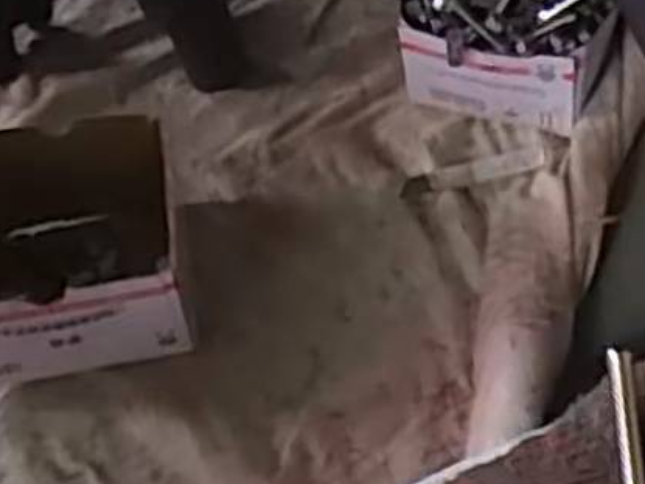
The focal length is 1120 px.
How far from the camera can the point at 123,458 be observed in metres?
0.685

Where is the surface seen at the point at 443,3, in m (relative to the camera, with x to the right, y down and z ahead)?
(0.081, -0.159, 0.736)

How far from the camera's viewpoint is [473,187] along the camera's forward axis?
0.757 m

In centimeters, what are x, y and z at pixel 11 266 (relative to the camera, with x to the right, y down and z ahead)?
(-20.7, 1.5, 77.9)

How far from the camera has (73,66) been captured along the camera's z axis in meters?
0.882

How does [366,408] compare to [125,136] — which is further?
[125,136]

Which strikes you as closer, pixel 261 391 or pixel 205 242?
pixel 261 391

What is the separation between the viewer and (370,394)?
0.679 meters

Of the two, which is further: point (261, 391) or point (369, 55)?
point (369, 55)

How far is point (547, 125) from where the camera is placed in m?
0.770

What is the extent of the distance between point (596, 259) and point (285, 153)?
0.237 meters

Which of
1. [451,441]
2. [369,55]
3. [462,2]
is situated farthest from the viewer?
[369,55]

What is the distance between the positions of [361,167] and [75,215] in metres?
0.197

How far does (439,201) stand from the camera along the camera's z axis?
751 millimetres

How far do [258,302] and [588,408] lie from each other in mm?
453

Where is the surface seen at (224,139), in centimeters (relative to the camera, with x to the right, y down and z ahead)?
(-7.0, -7.4, 81.5)

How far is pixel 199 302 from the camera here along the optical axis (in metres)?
0.739

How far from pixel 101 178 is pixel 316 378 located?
0.671ft

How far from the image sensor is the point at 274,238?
2.504ft

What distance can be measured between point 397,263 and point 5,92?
1.176 feet

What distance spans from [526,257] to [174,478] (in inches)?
9.58

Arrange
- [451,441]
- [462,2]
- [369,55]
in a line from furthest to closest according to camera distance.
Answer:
[369,55]
[462,2]
[451,441]

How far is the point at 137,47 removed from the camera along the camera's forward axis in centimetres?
88.3
